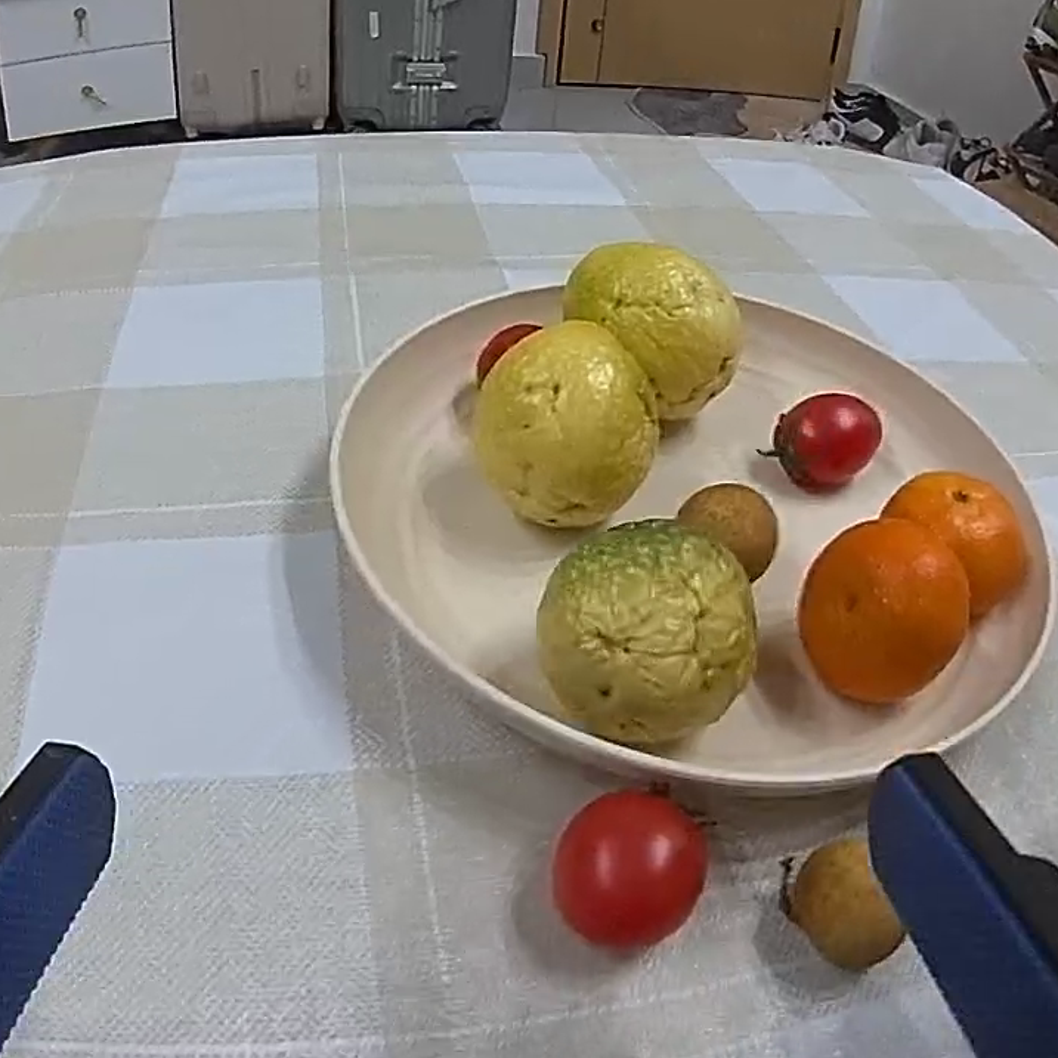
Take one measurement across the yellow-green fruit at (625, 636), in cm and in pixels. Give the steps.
Real size ≈ 5.4 cm
Edge pixels: (540, 649), (755, 618)
Size in the image = √((755 − 540)² + (649 − 618)²) = 217 px
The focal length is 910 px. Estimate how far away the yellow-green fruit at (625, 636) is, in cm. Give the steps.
Depth = focal length × real size ÷ size in the image = 910 × 5.4 ÷ 217 = 22.6 cm
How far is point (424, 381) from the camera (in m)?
0.332
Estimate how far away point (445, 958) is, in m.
0.190
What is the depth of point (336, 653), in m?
0.259
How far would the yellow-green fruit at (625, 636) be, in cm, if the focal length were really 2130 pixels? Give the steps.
Depth = focal length × real size ÷ size in the image = 2130 × 5.4 ÷ 217 = 53.0 cm
